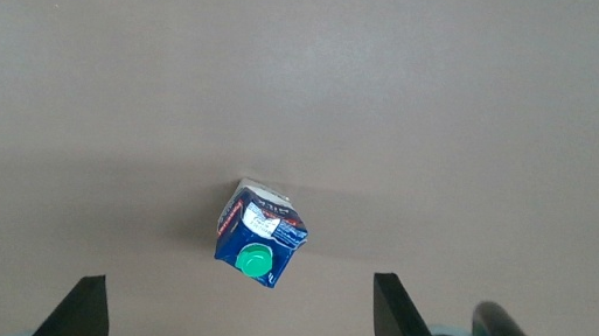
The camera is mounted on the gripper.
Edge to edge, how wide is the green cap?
Approx. 32 mm.
